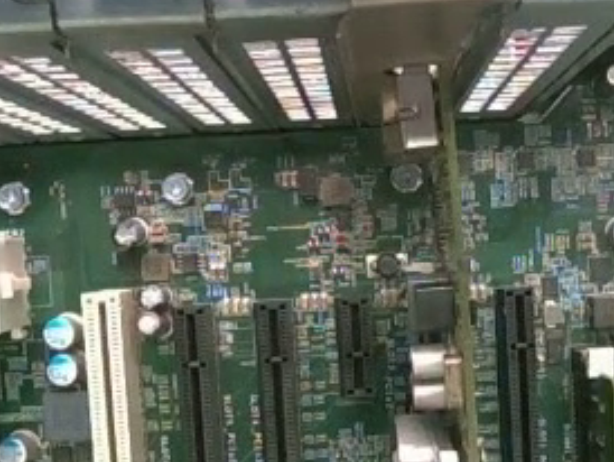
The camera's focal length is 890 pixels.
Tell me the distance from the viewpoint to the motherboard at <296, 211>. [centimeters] 22.9 cm
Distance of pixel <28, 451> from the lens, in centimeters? 22.7 cm
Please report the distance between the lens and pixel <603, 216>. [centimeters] 22.3 cm
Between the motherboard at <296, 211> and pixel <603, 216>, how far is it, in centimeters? 7.9 cm
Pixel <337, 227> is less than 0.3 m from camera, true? yes
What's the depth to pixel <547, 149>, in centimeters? 22.5 cm
